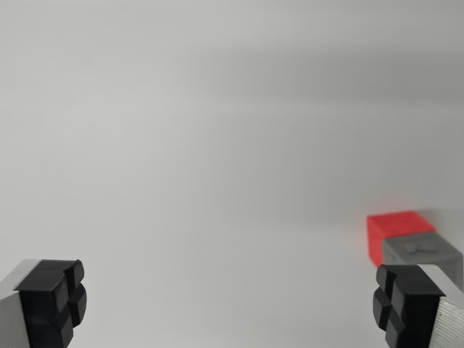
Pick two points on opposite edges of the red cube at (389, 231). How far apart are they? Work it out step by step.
Actual span: about 6.4 cm
Edge pixels: (368, 244), (418, 214)
Span in the image = sqrt((418 - 368)^2 + (244 - 214)^2) = 58 px
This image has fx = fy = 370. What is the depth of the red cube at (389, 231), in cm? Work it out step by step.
Distance from the camera = focal length * actual span / span in the image = 370 * 6.4 / 58 = 40.8 cm
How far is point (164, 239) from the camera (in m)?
0.44
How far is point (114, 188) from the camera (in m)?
0.42
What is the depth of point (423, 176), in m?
0.42
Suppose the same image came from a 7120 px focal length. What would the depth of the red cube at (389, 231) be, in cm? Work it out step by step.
Distance from the camera = focal length * actual span / span in the image = 7120 * 6.4 / 58 = 785.7 cm
